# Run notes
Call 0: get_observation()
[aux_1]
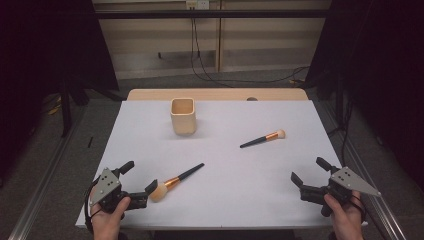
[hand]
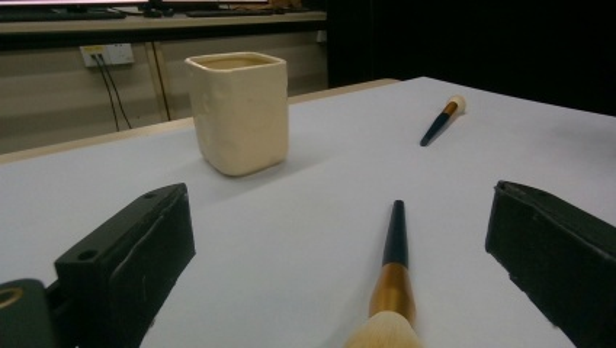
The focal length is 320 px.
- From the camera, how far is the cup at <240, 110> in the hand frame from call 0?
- Around 28.7 cm.
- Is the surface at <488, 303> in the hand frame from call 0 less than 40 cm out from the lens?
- yes
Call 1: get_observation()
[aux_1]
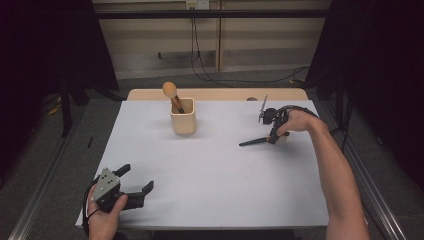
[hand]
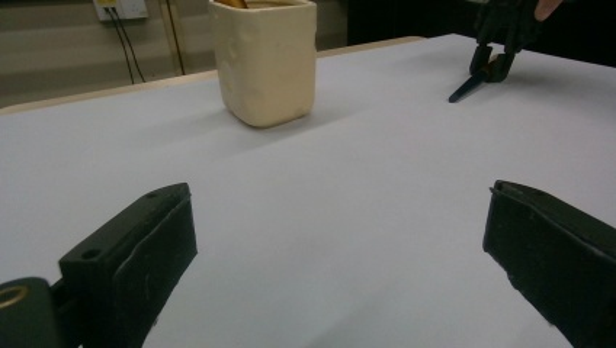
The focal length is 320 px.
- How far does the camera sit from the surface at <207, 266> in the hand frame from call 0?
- About 21.9 cm from the camera.
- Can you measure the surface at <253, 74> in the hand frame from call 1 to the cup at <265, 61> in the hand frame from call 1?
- I'd say 1.5 cm.
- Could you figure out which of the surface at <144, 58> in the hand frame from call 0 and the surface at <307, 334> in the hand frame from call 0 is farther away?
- Looks like the surface at <144, 58> in the hand frame from call 0.
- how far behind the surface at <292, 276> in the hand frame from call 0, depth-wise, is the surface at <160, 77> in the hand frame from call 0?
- The surface at <160, 77> in the hand frame from call 0 is 115.6 cm farther back.
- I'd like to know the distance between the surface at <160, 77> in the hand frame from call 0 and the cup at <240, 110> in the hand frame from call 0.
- That's roughly 128.2 cm.
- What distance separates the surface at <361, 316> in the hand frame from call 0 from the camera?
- I'd estimate 18.6 cm.
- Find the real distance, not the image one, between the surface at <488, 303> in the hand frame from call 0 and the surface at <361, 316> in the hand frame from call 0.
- That's roughly 8.1 cm.
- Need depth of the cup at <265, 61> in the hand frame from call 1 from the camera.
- I'd estimate 27.2 cm.
